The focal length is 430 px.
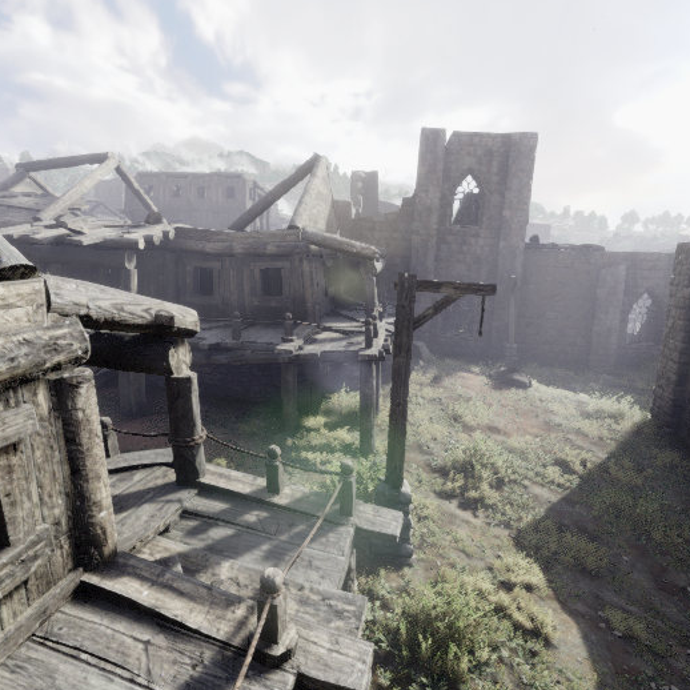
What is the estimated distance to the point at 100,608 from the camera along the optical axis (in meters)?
4.24

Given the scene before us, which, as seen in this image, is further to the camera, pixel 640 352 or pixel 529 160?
pixel 640 352

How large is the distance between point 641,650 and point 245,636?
5603mm

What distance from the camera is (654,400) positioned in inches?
564

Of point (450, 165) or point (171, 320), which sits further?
point (450, 165)

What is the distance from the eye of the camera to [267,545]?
557 cm

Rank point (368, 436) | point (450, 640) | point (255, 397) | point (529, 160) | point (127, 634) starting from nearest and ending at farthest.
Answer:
point (127, 634) → point (450, 640) → point (368, 436) → point (255, 397) → point (529, 160)

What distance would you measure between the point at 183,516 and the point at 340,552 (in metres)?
2.23

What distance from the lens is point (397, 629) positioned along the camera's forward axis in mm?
5824

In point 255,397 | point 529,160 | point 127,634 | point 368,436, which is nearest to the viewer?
point 127,634

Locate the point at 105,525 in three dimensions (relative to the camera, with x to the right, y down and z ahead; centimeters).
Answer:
(-246, 184, 450)

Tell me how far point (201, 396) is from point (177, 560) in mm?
10402

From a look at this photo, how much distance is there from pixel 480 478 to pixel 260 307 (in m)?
8.34

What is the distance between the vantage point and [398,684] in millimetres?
5259

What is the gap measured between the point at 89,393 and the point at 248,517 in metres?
2.92

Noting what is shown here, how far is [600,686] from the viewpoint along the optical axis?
5.46 meters

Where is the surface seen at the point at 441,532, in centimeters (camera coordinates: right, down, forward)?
(182, 351, 826)

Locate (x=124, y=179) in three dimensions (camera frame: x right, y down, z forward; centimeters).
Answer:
(-1001, -757, 1895)

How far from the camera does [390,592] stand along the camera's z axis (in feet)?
21.4

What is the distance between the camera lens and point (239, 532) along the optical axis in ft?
18.9

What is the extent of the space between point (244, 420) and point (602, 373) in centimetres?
1958

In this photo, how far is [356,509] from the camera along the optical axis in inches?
247

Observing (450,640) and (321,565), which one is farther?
(450,640)
